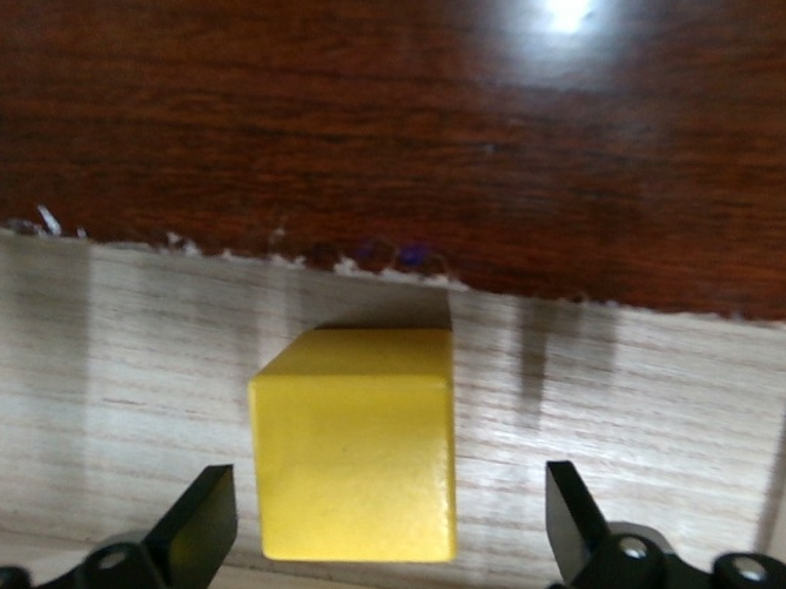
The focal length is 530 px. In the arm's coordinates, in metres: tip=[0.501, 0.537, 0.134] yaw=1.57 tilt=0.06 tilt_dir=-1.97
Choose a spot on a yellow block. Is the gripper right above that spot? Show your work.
Yellow block: pixel (354, 445)
Going straight down, the gripper lands at: (390, 472)
Error right in the picture ≈ -0.005 m
Error up in the picture ≈ 0.023 m
Picture right, in the arm's axes = (cos(yaw), sin(yaw)) = (cos(1.57), sin(1.57)) = (0.001, 1.000)
Picture up, in the arm's axes = (-sin(yaw), cos(yaw)) = (-1.000, 0.001)
Move = error right × picture right + error up × picture up = -0.005 × (0.001, 1.000) + 0.023 × (-1.000, 0.001) = (-0.023, -0.005) m
Target = tip + move = (0.501, 0.537) + (-0.023, -0.005) = (0.478, 0.532) m
Length of the move = √((-0.023)² + (-0.005)²) = 0.024 m
Lined up (within 0.02 m)? 0.024 ≥ 0.02, so no
